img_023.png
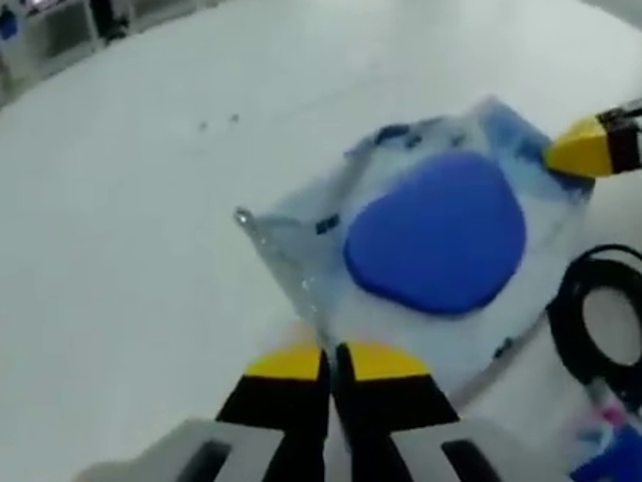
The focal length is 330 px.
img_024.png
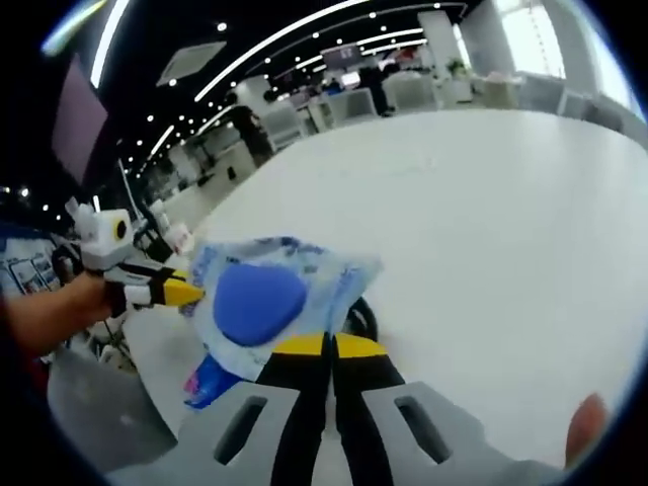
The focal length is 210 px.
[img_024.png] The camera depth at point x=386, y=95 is 1.748 m.
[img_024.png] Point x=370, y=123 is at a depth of 0.881 m.
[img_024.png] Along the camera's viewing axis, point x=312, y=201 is 0.442 m out.
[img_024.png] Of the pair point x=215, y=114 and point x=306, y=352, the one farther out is point x=215, y=114.
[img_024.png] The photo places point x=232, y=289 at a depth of 0.184 m.
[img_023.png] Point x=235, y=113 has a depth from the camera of 0.329 m.
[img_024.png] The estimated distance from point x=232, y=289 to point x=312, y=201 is 0.292 m.
